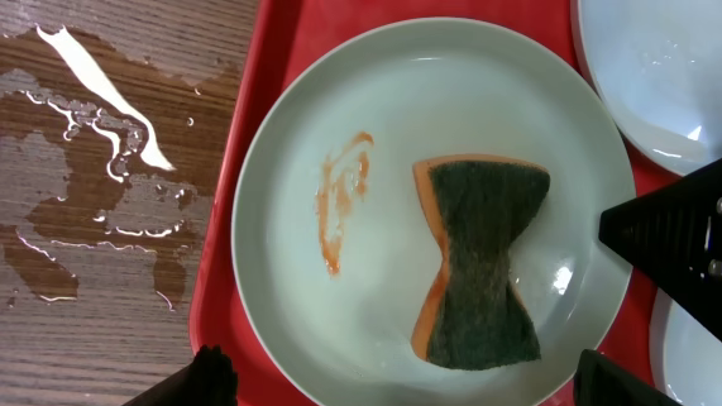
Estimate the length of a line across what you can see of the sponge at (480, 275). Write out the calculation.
True size ≈ 8.9 cm
Opposite edges: (480, 370), (481, 156)
Size in the image = √((481 - 480)² + (370 - 156)²) = 214 px
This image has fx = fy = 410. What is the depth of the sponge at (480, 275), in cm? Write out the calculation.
Depth = focal length · true size / size in the image = 410 · 8.9 / 214 = 17.1 cm
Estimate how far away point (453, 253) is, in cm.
16.8
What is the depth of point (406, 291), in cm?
19.8
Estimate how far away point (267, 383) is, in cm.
18.8
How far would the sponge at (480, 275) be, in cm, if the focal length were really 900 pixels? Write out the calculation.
Depth = focal length · true size / size in the image = 900 · 8.9 / 214 = 37.4 cm
